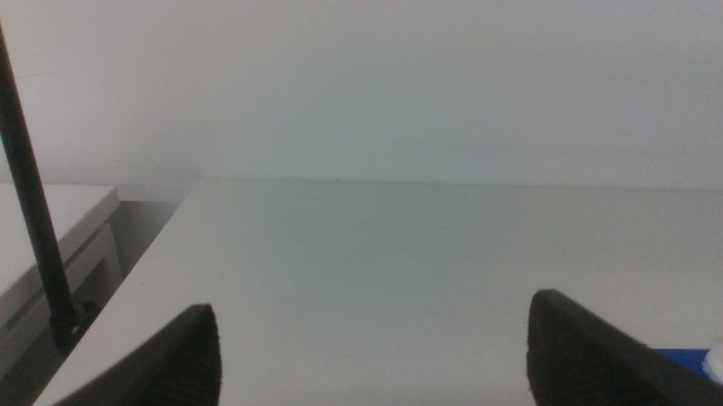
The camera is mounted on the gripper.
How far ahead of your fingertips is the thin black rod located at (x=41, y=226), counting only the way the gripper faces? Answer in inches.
Roughly 12.0 in.
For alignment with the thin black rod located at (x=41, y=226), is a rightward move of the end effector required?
No.
